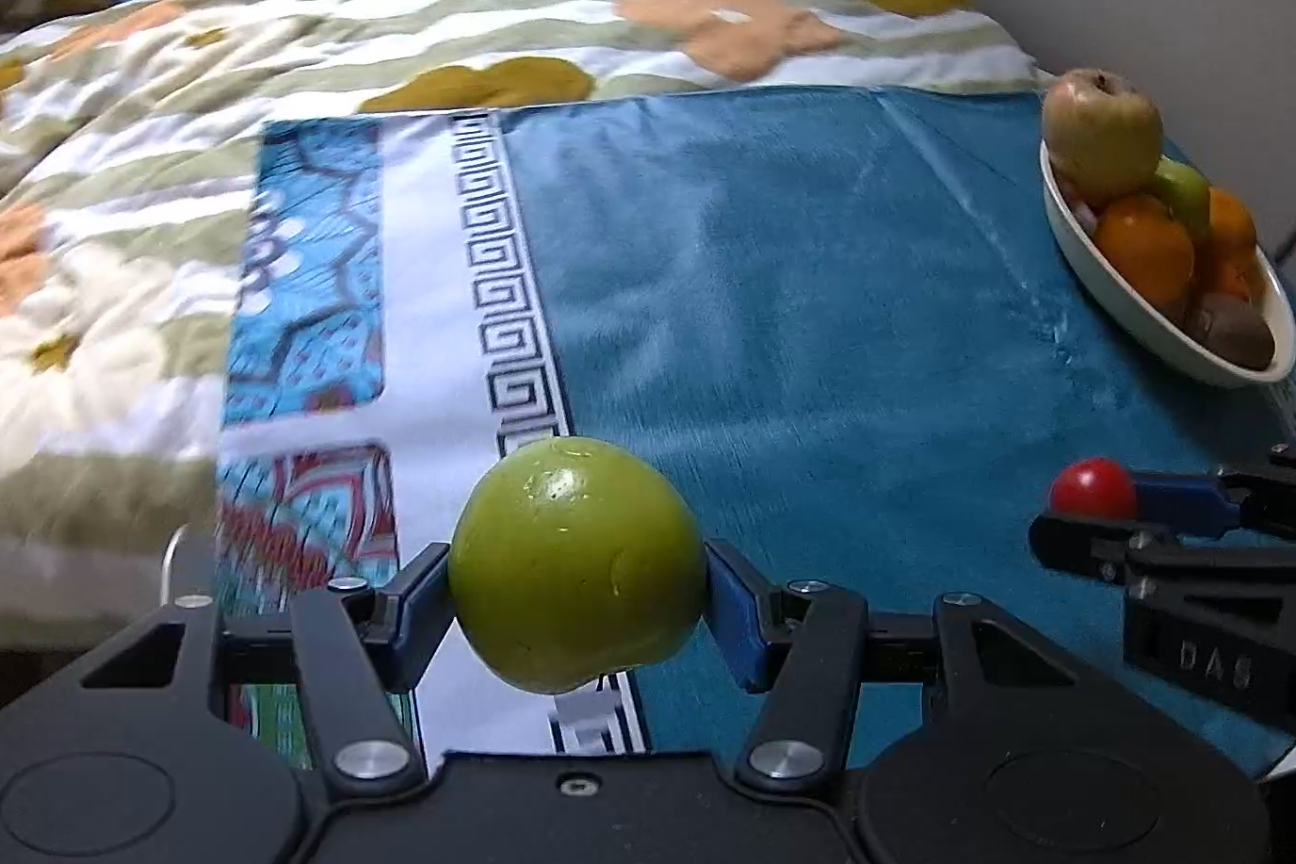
Adding atmospheric haze in post, where far objects fade toward gray, which of the green apple seen at (578, 562) or the large yellowish apple seen at (1101, 129) would fade more toward gray?
=> the large yellowish apple
To tow the large yellowish apple seen at (1101, 129) farther from the green apple seen at (578, 562), which way should the robot drag it, left or right?
=> right
Which way, right or left in the camera's view, would the green apple seen at (578, 562) move if kicked on the side turned toward the large yellowish apple seen at (1101, 129)?
=> left
Compared with the green apple seen at (578, 562), does the large yellowish apple seen at (1101, 129) have more room between it and the photo's top edge?
=> no
In top-left-origin pixel coordinates, is the y of the large yellowish apple seen at (1101, 129) minus the y of the green apple seen at (578, 562) negative or positive?
=> negative
